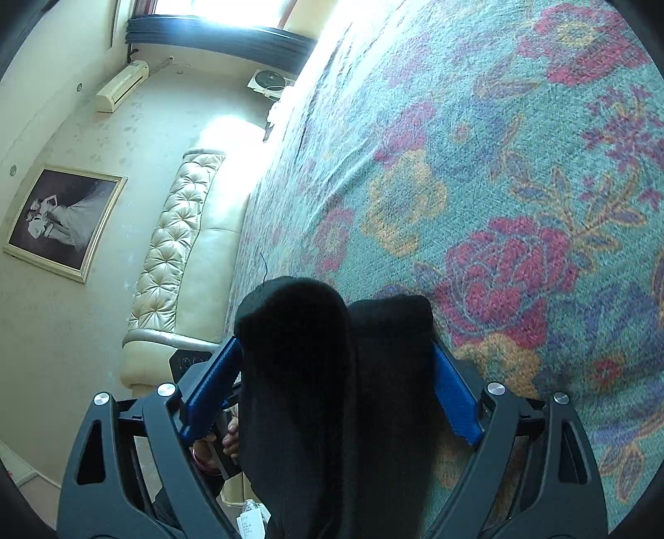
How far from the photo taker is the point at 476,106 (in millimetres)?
103

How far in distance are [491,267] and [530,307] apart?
2.5 centimetres

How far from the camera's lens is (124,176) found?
4.767ft

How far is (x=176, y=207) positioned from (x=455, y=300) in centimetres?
168.2

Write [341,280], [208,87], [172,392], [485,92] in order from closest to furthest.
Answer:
[172,392], [485,92], [341,280], [208,87]

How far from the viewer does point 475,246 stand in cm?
10.2

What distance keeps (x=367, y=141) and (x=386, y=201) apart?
84 mm

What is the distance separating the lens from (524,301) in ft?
0.246

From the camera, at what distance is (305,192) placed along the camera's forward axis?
376mm

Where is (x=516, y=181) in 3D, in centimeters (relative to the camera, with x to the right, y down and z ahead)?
(7.7, -3.7, 8.3)

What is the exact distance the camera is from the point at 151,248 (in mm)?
1246

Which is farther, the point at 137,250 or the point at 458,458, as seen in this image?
the point at 137,250

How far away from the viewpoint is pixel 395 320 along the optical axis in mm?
122

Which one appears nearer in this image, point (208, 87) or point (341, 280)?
point (341, 280)

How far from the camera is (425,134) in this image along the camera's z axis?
5.61 inches

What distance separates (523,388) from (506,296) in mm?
37

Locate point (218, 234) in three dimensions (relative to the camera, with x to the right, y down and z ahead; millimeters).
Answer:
(-641, -197, 1329)

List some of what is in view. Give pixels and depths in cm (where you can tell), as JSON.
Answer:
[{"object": "air conditioner", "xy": [123, 84]}, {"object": "black pants", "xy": [332, 373], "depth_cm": 10.5}, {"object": "tufted cream headboard", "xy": [182, 231], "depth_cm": 130.9}, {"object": "bedspread", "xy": [498, 165], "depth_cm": 9.3}]
